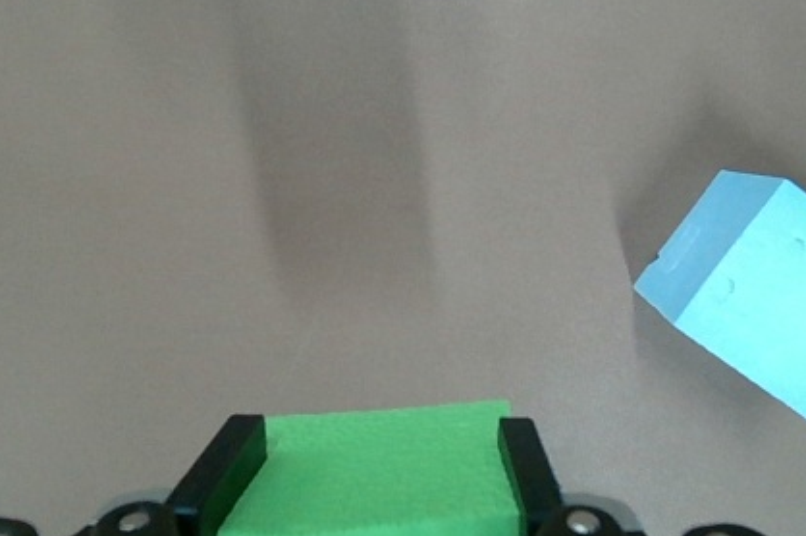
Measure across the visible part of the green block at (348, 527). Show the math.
Physical size ≈ 5.2 cm
Opposite edges: (220, 527), (525, 527)
Size in pixels = 525 − 220 = 305 px
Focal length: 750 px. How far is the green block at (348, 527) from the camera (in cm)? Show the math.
Distance from the camera = focal length × physical size / size in pixels = 750 × 5.2 / 305 = 12.8 cm
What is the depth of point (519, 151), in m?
0.308
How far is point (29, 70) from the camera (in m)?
0.313
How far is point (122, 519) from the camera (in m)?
0.115
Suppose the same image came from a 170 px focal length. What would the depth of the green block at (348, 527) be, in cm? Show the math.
Distance from the camera = focal length × physical size / size in pixels = 170 × 5.2 / 305 = 2.9 cm
